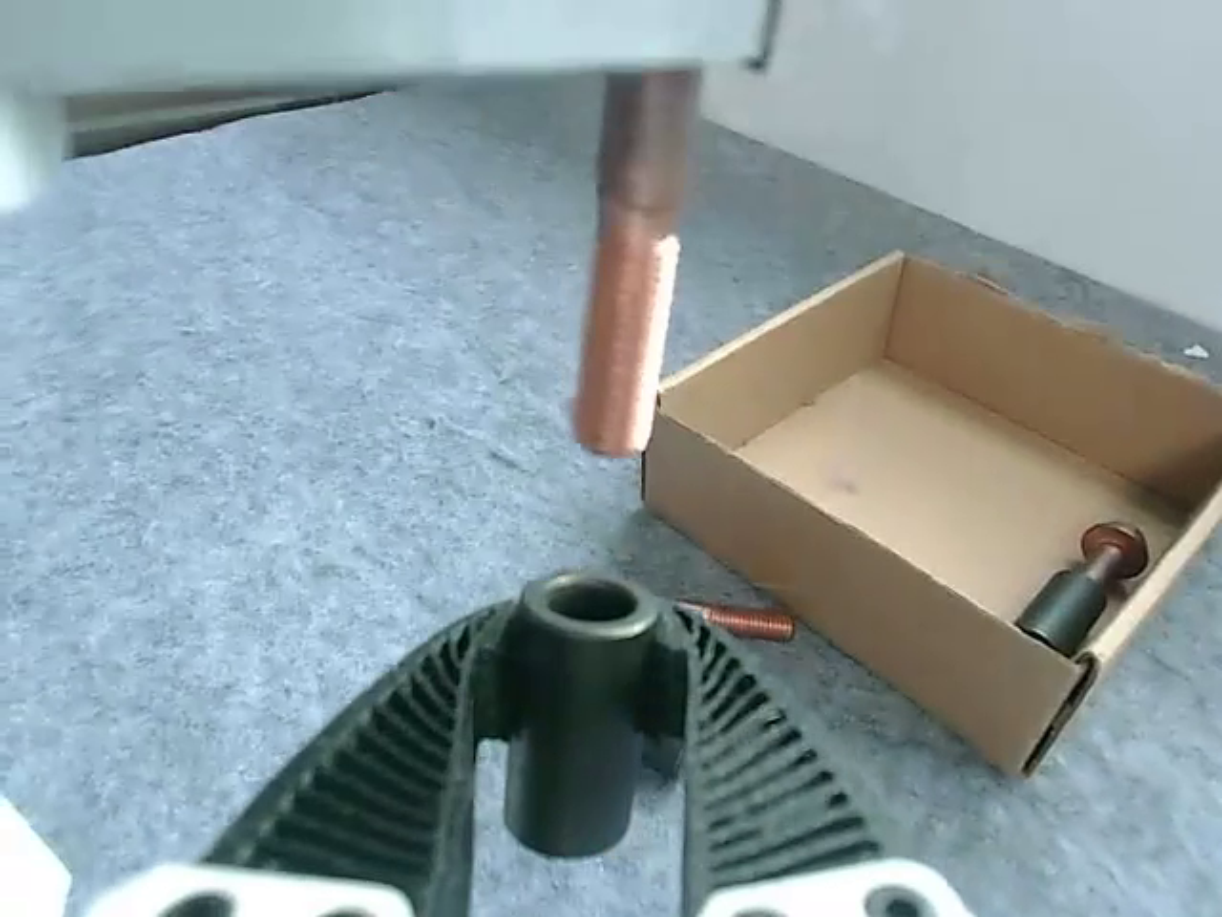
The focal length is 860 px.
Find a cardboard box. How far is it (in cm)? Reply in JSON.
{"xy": [898, 453], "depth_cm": 34.1}
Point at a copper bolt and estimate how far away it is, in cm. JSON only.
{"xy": [613, 316], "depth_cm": 10.1}
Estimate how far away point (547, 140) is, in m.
0.593
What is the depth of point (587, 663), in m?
0.108
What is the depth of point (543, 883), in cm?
21.3
